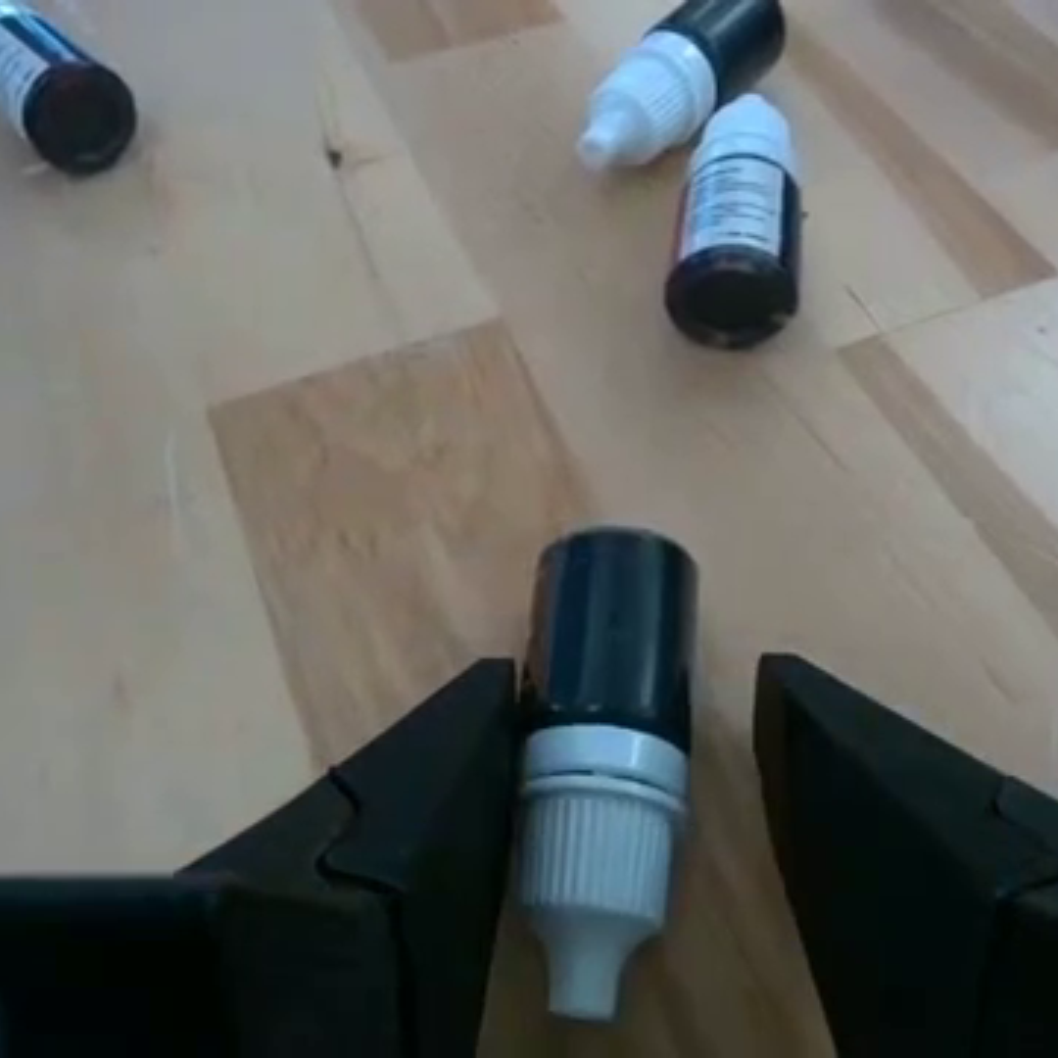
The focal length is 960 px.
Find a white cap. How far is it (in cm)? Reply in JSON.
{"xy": [603, 777], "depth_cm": 9.2}
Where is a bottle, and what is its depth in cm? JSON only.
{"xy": [709, 48], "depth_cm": 16.0}
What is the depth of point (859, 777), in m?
0.077
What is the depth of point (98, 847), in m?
0.104
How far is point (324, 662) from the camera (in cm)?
11.6
